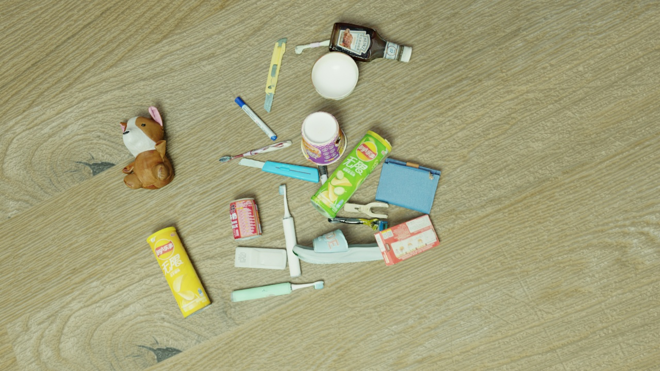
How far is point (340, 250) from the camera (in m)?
1.032
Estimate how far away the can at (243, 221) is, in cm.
112.2
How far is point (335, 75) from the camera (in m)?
1.102
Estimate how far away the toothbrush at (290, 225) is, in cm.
112.6
